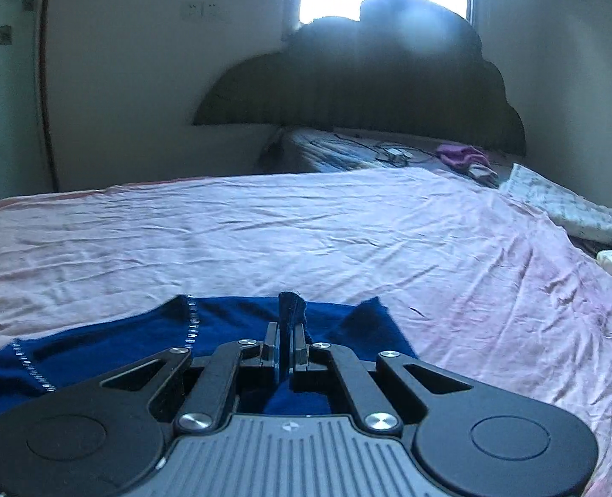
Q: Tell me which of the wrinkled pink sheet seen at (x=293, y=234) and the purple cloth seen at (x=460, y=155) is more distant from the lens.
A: the purple cloth
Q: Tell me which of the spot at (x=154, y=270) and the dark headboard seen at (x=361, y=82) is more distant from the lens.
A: the dark headboard seen at (x=361, y=82)
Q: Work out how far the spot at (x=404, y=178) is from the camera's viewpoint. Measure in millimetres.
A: roughly 711 millimetres
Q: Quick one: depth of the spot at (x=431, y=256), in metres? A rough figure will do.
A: roughly 0.42 metres
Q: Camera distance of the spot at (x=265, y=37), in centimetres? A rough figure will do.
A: roughly 113 centimetres
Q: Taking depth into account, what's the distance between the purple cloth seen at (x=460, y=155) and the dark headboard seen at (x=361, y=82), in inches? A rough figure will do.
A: roughly 23 inches
